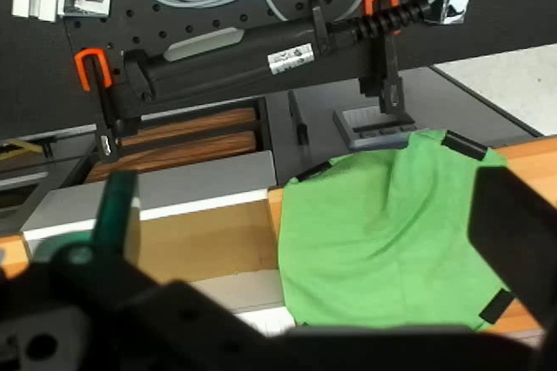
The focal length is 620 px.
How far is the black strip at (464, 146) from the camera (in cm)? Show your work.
Actual span ≈ 5.1 cm
Opposite edges: (444, 137), (485, 155)
Span in pixels = √((485 − 444)² + (155 − 137)²) = 45 px
Depth = focal length × actual span / span in pixels = 620 × 5.1 / 45 = 70.3 cm
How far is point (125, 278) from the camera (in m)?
0.10
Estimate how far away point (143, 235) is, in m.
0.92
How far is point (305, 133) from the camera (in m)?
0.97
